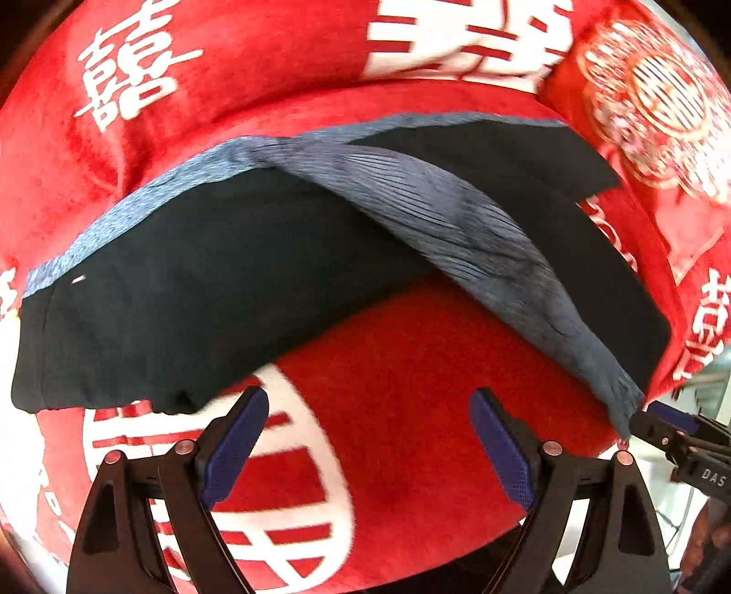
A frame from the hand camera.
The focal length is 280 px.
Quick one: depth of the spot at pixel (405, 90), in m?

In this image, the depth of the spot at pixel (405, 90) is roughly 0.267 metres.

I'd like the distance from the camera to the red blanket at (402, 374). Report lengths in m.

From the viewpoint of this photo, the red blanket at (402, 374) is 0.177 metres away.

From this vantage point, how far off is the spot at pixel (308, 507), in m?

The spot at pixel (308, 507) is at a depth of 0.147 metres.

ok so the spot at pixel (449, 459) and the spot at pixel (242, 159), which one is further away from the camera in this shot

Between the spot at pixel (449, 459) and the spot at pixel (242, 159), the more distant from the lens is the spot at pixel (242, 159).

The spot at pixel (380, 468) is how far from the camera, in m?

The distance between the lens and the spot at pixel (380, 468) is 0.158 metres.

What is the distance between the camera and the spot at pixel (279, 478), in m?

The camera sees the spot at pixel (279, 478) at a depth of 0.152 metres.

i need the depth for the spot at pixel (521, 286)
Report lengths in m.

From the viewpoint of this photo, the spot at pixel (521, 286) is 0.163 metres away.

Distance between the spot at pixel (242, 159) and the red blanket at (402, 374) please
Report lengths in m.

In the real scene, the spot at pixel (242, 159) and the red blanket at (402, 374) are separated by 0.227 metres, point to point.

